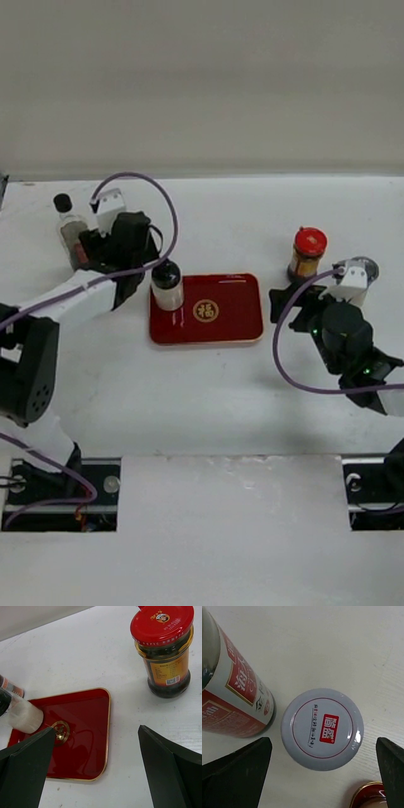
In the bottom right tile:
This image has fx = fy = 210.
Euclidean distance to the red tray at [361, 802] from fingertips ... 11.7 cm
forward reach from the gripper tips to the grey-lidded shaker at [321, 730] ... 1.0 cm
